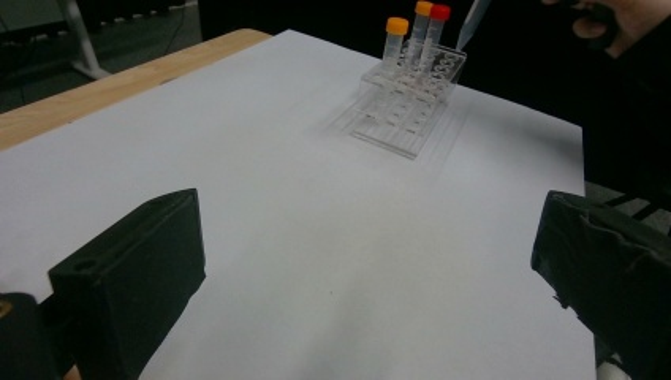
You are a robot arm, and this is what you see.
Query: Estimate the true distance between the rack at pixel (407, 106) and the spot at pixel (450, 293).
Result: 0.19 metres
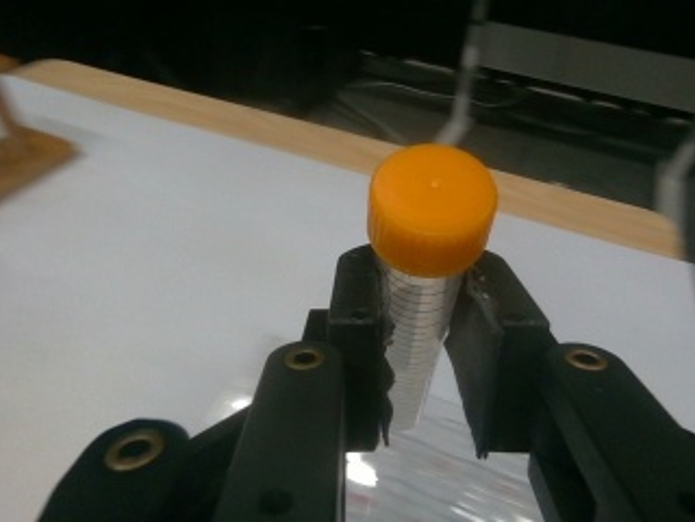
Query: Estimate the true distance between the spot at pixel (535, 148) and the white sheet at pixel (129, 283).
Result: 1.61 metres
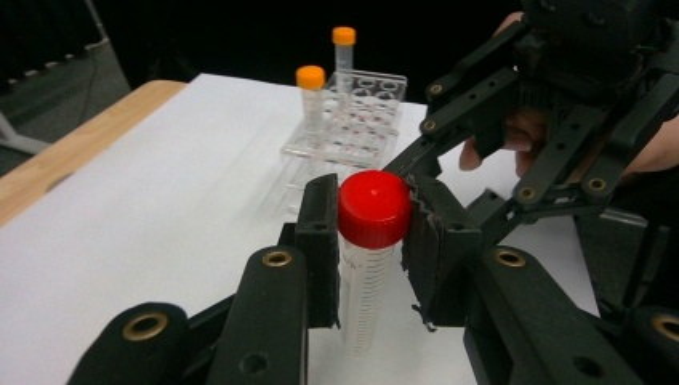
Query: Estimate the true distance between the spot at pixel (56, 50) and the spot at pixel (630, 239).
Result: 2.78 metres
